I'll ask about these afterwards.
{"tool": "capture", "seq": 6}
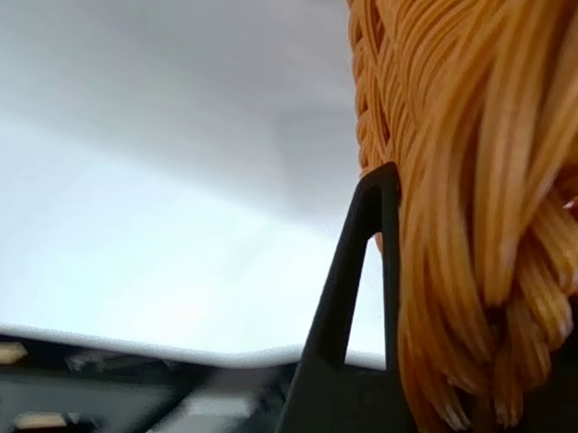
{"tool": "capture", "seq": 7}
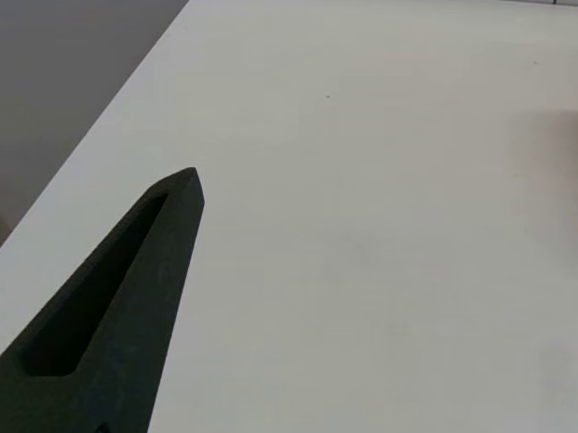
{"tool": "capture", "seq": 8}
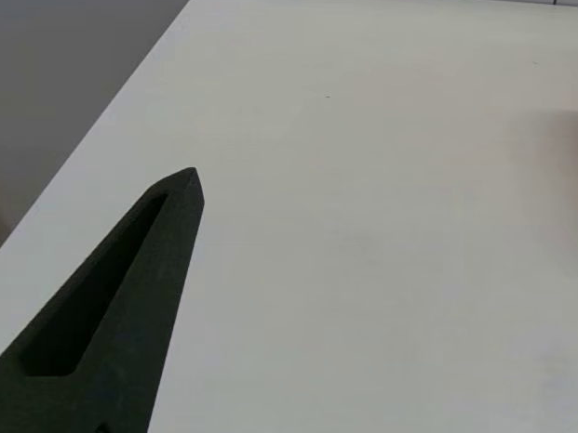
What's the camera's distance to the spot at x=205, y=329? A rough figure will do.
about 14 in
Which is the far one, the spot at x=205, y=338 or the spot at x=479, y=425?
the spot at x=205, y=338
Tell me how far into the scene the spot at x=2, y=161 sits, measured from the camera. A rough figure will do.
about 39 in
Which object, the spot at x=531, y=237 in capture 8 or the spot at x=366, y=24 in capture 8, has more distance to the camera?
the spot at x=366, y=24 in capture 8
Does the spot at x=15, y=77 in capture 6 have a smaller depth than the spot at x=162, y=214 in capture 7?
no
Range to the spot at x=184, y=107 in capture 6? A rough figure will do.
about 9 in
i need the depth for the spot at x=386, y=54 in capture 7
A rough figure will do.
about 23 in
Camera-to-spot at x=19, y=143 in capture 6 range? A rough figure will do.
about 9 in
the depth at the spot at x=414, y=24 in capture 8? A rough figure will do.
about 25 in
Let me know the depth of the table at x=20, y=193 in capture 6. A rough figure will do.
about 10 in
